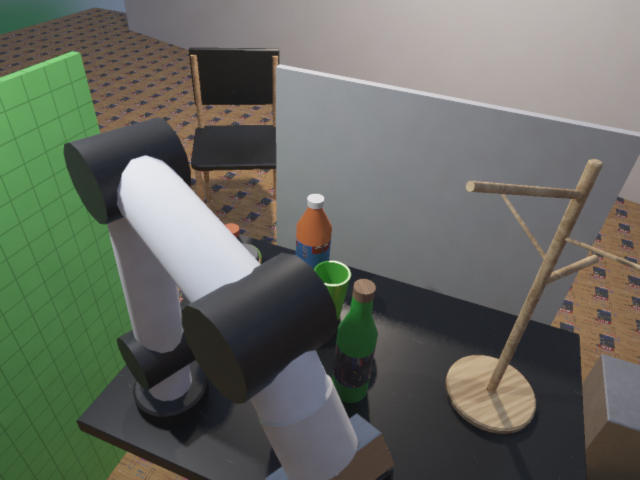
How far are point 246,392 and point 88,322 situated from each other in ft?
3.46

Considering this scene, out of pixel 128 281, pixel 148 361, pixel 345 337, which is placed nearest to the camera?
pixel 128 281

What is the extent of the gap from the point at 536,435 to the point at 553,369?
0.484 feet

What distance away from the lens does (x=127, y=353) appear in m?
0.66

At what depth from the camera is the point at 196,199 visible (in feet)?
1.45

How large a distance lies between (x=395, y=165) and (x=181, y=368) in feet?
2.17

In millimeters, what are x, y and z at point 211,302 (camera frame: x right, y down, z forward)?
(-79, 45, 349)

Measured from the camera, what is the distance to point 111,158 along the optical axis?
447 mm

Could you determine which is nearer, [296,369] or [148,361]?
[296,369]

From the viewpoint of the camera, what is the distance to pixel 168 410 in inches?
28.04

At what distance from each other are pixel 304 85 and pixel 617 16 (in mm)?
2405

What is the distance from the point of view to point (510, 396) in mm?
787

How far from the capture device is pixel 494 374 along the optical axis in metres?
0.77

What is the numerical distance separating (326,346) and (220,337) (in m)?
0.55

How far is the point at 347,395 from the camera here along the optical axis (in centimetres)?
76.7

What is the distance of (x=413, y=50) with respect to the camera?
339.6cm

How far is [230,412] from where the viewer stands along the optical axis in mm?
754

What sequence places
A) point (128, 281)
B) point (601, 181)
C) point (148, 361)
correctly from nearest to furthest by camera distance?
point (128, 281) < point (148, 361) < point (601, 181)

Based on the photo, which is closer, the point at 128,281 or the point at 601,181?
the point at 128,281

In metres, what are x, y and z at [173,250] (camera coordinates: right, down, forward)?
(-0.123, 0.009, 0.404)

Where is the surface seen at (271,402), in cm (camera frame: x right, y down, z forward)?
(-3.8, 12.6, 37.3)

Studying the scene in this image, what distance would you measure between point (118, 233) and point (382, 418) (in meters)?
0.49

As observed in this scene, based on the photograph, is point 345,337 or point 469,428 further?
point 469,428
